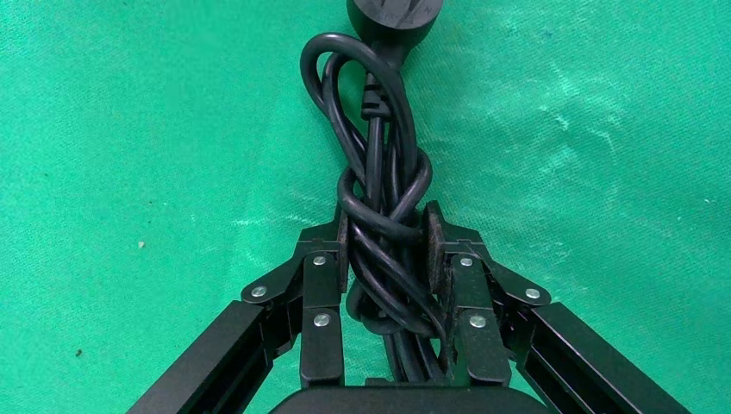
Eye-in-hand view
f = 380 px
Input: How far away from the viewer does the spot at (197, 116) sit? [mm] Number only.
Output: 158
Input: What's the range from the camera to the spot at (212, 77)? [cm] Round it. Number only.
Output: 16
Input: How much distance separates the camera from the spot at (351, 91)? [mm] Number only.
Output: 159
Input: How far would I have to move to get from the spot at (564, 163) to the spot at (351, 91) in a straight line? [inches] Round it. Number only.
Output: 4
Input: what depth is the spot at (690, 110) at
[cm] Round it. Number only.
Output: 15
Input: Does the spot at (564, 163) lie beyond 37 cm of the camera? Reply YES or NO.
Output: NO
